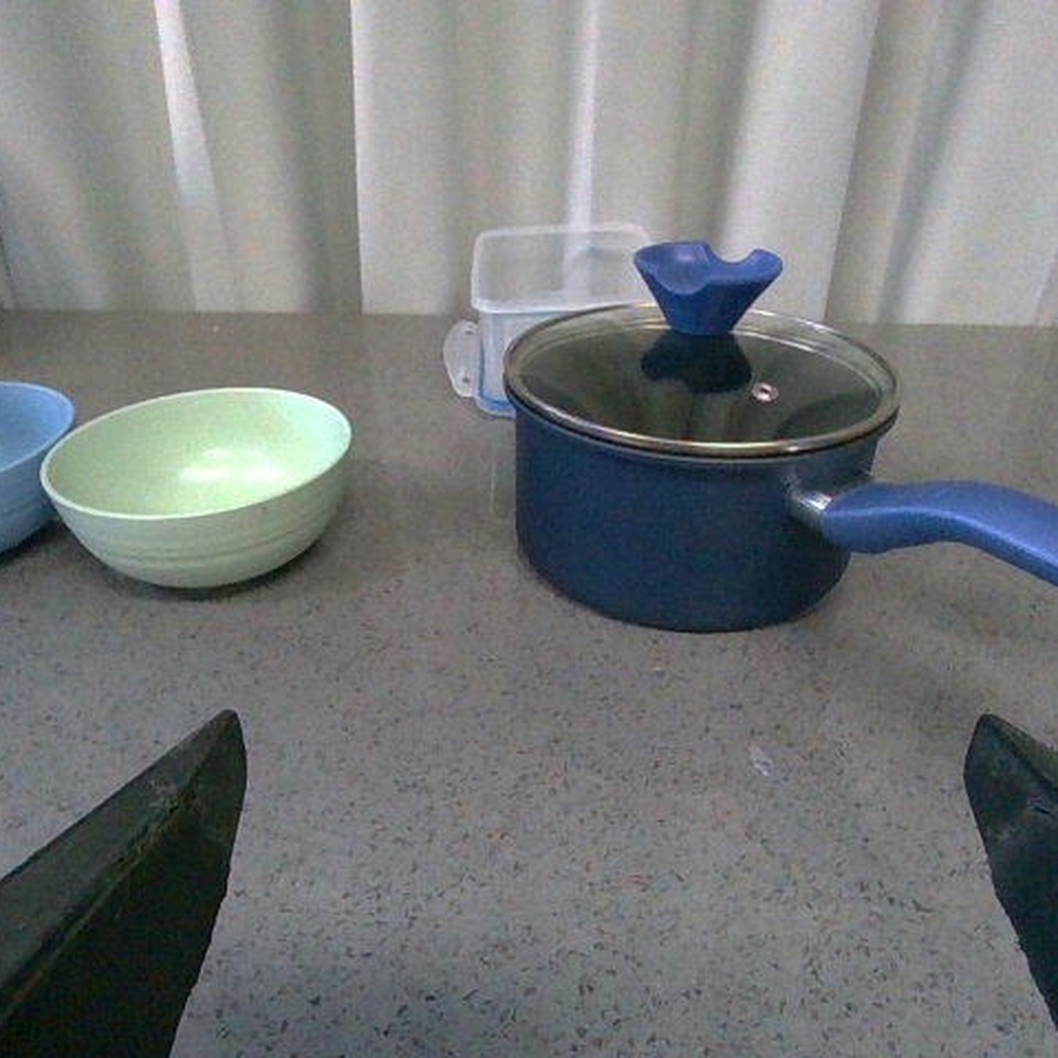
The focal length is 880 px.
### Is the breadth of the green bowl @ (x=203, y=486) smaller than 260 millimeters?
yes

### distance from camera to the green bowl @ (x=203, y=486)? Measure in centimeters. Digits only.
44.8

